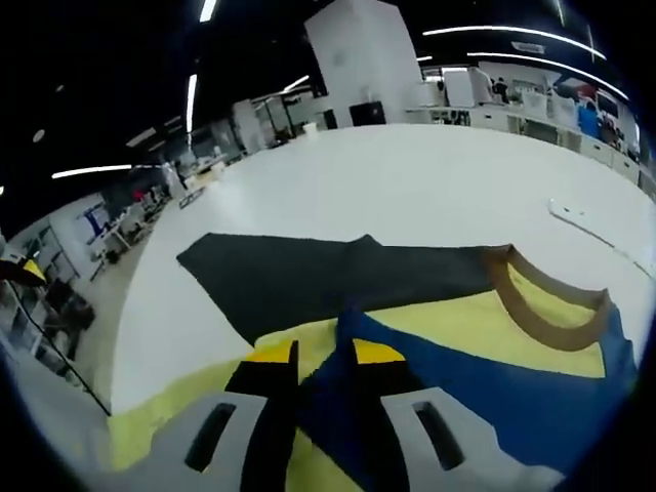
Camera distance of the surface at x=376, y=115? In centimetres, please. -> Around 214.2 centimetres.
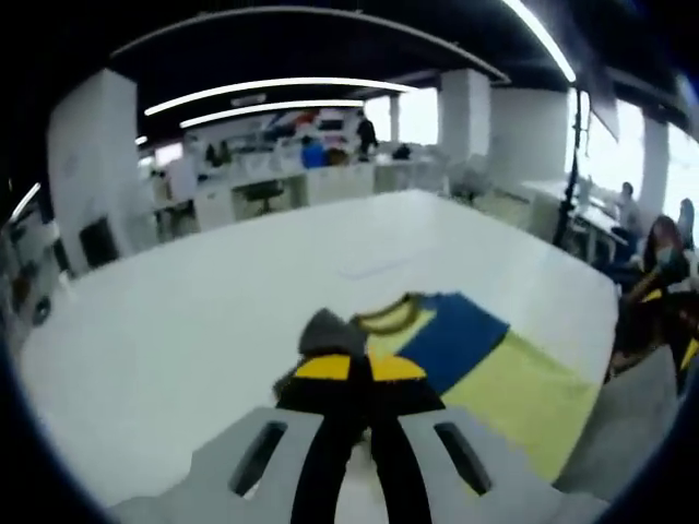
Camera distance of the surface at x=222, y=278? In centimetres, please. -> Around 54.2 centimetres.
